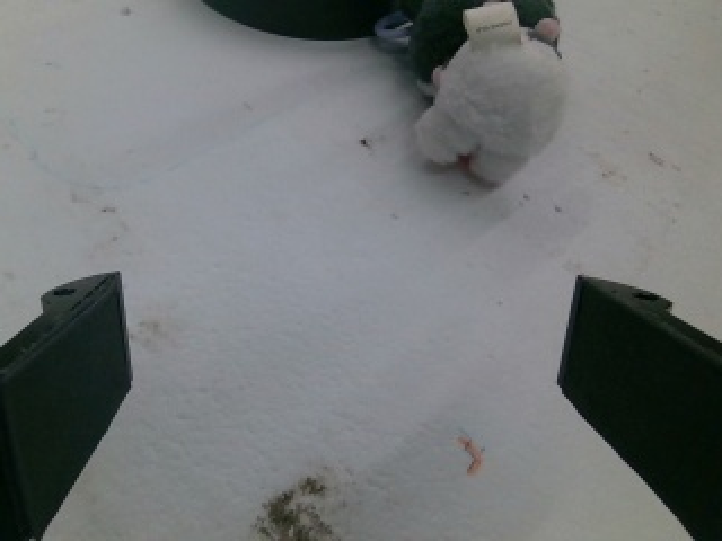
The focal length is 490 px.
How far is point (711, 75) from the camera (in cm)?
29.0
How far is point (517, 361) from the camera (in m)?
0.168
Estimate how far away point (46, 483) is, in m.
0.068
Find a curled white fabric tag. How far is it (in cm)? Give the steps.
Position in the image: (492, 28)
Endpoints: (466, 26), (518, 22)
Size in the image = sqrt((518 - 466)**2 + (26 - 22)**2) = 52 px
Real size ~ 1.9 cm
Distance = focal length * real size / size in the image = 490 * 1.9 / 52 = 17.9 cm
